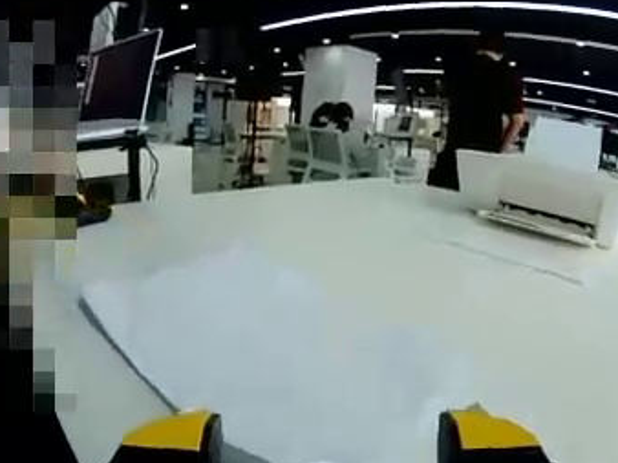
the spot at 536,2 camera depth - 299 cm
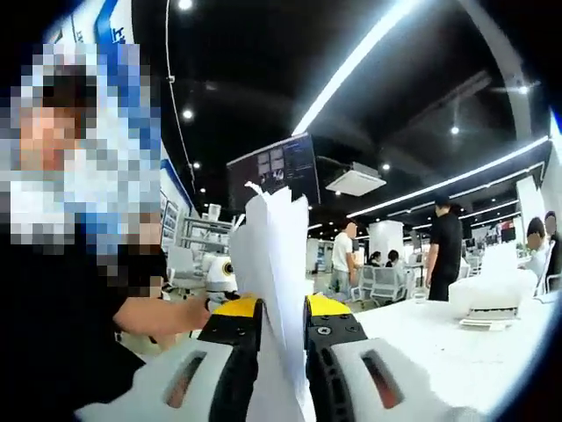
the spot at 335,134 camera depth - 262 cm
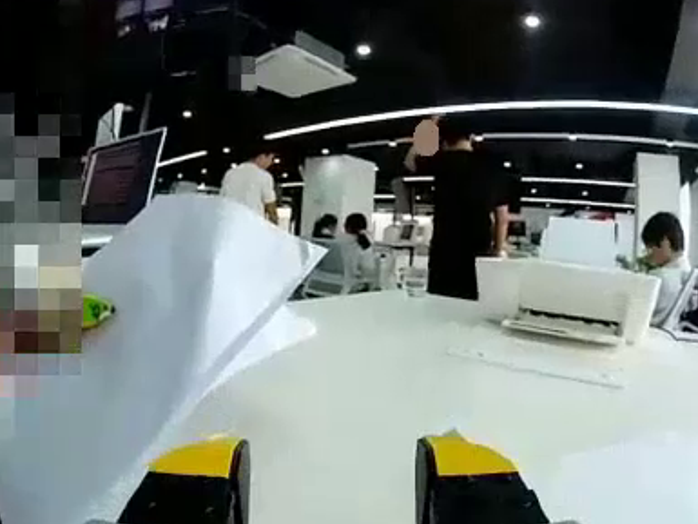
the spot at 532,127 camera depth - 468 cm
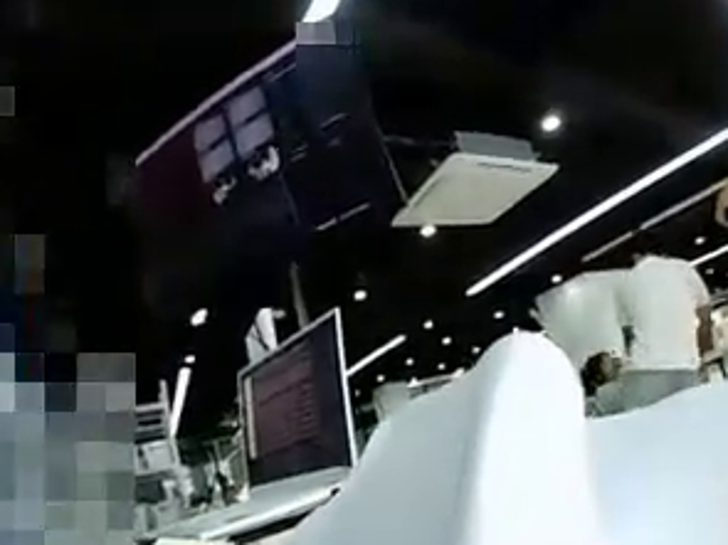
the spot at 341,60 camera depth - 79 cm
